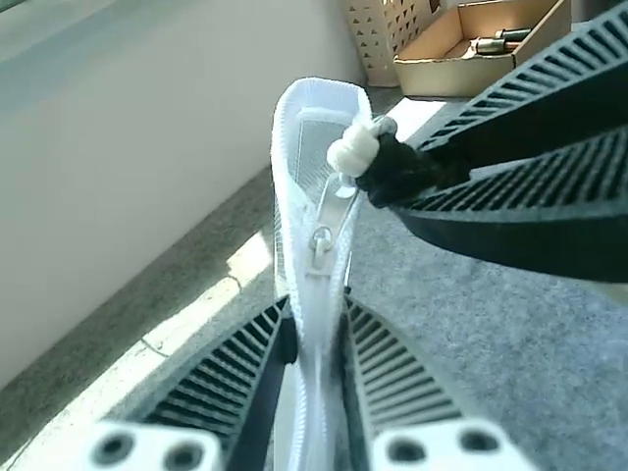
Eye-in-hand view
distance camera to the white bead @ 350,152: 0.122 meters
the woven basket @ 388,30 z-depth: 0.590 meters
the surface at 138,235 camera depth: 0.496 meters
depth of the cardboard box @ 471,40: 0.636 meters
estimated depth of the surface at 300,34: 0.553 meters
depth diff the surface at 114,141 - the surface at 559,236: 0.365 meters
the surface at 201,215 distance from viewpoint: 0.538 meters
